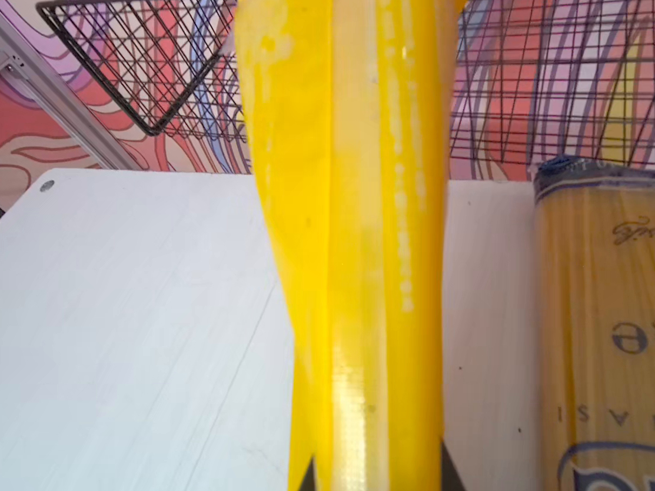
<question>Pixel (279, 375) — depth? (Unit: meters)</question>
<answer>0.179</answer>
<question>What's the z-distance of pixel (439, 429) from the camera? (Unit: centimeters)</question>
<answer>6.8</answer>
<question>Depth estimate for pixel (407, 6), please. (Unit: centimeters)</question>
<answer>7.2</answer>
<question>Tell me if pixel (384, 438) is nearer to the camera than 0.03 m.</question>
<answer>No</answer>
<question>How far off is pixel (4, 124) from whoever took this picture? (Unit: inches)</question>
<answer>24.1</answer>
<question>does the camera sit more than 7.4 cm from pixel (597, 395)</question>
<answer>Yes</answer>
